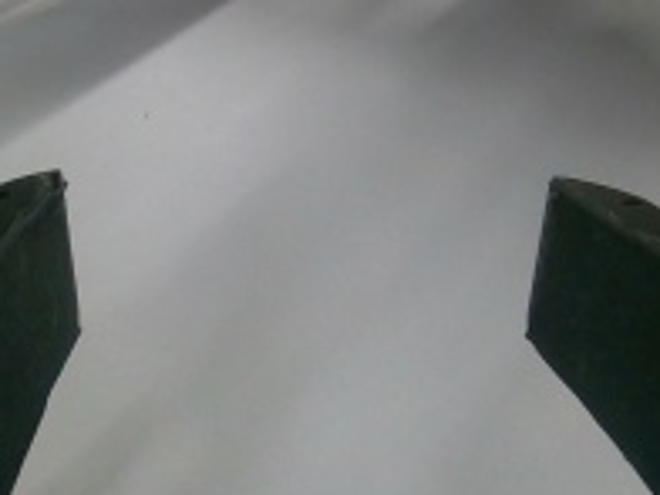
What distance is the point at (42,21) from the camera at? approximately 7.5 inches
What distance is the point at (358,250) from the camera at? approximately 7.3 inches
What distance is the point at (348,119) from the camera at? approximately 8.1 inches
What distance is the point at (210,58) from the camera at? approximately 7.9 inches
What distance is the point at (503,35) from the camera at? approximately 9.6 inches
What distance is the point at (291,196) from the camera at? approximately 7.4 inches
